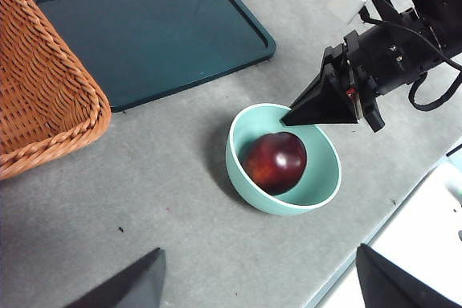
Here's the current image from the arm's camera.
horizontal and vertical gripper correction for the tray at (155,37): 13 cm to the left and 6 cm up
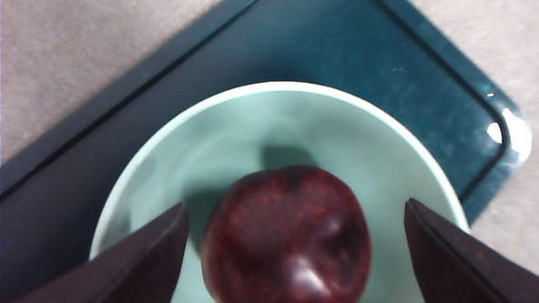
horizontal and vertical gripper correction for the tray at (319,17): 1 cm to the right and 4 cm up
